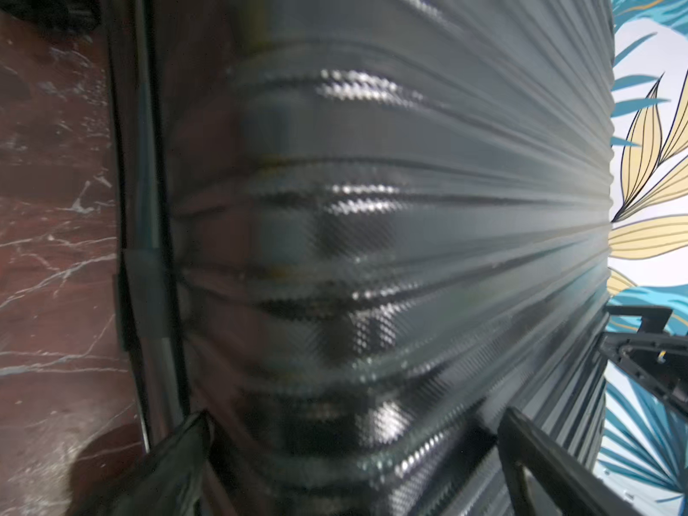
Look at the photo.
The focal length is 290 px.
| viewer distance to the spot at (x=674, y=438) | 518 millimeters |
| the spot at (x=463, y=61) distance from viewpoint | 73 millimeters |
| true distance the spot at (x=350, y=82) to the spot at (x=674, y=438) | 846 millimeters |
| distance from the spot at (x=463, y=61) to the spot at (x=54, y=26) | 262 millimeters |
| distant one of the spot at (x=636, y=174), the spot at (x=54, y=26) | The spot at (x=636, y=174) |
